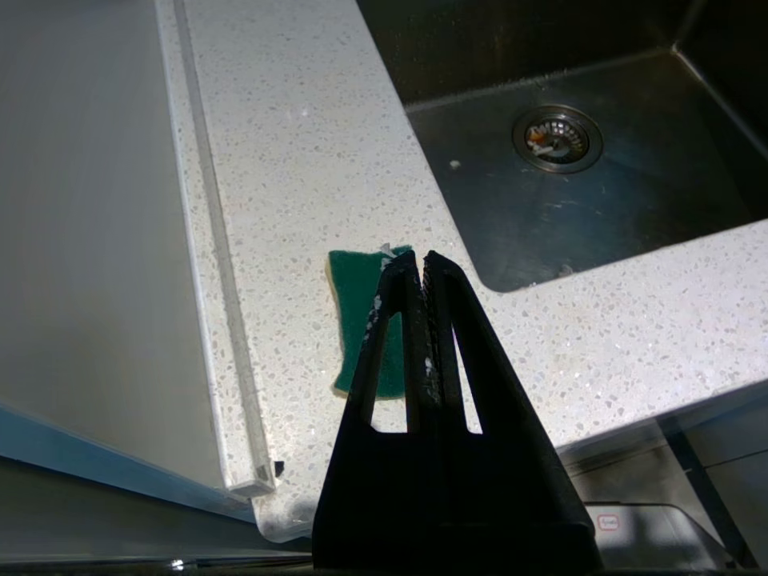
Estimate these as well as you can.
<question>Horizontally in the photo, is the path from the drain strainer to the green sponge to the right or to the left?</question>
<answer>Left.</answer>
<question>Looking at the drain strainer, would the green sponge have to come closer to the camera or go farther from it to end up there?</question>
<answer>Farther.</answer>
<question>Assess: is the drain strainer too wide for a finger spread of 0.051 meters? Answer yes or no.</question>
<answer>Yes.</answer>
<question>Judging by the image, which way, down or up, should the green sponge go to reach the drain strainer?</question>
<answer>Up.</answer>
